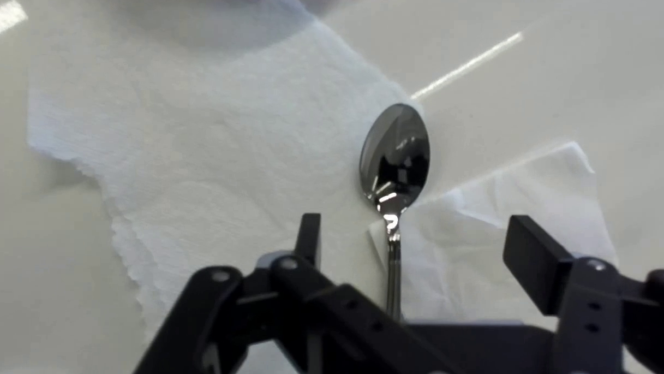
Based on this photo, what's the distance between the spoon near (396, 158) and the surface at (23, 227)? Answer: approx 7 inches
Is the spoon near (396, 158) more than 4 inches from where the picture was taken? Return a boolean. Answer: true
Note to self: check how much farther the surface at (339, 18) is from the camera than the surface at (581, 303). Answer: By about 4 inches.
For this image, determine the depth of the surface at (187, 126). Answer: Close to 8 inches.
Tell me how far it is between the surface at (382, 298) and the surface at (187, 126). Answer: It comes to 5 inches.
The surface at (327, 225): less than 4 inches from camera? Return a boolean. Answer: false
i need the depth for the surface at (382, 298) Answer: Estimated at 8 inches.
